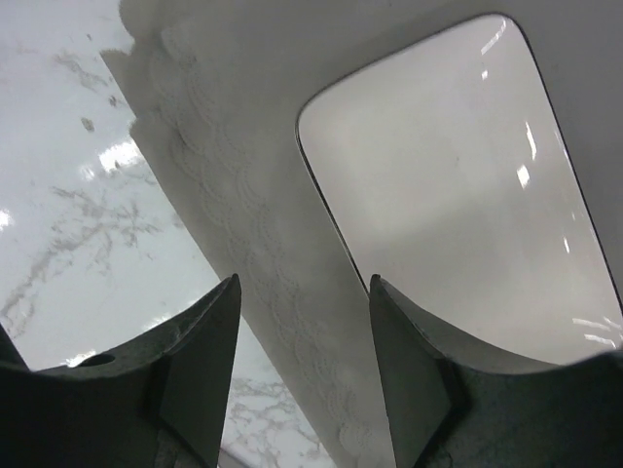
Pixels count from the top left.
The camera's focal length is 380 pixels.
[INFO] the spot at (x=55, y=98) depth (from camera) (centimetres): 26.7
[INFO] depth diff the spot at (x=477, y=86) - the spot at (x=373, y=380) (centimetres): -5.0
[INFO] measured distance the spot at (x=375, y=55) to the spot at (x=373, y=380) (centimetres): 23.8
